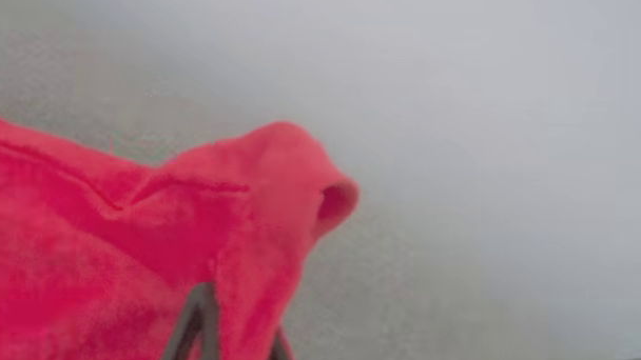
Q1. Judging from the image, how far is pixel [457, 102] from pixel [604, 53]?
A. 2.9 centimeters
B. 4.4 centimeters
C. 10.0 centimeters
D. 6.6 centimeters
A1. C.

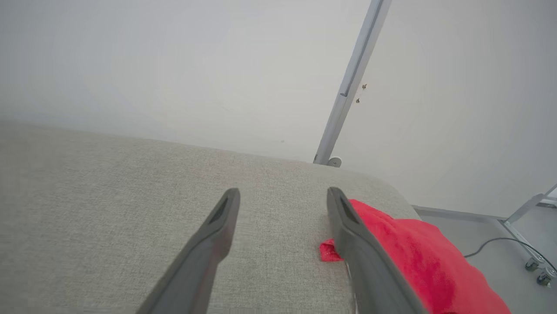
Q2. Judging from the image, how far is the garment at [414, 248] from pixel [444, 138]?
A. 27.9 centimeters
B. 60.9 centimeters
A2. B.

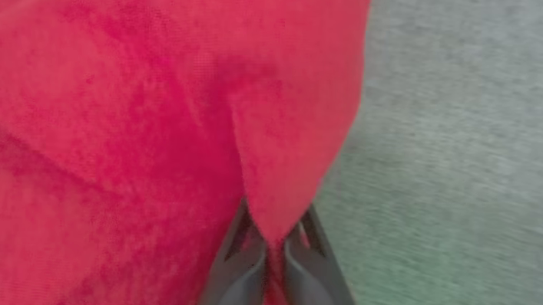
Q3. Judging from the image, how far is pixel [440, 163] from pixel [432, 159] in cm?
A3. 0.3 centimeters.

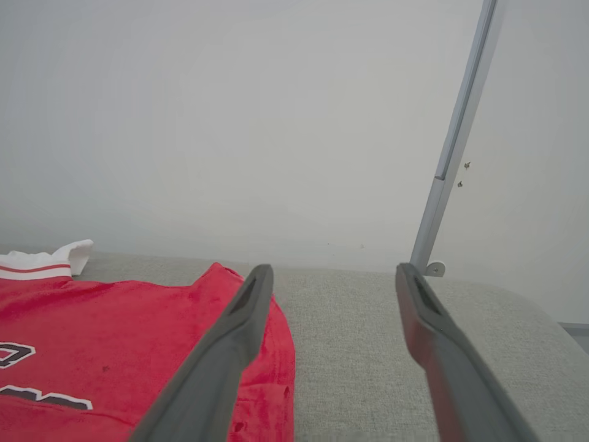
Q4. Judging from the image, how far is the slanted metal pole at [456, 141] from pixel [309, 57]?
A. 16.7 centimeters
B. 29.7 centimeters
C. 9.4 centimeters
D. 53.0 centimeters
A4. B.

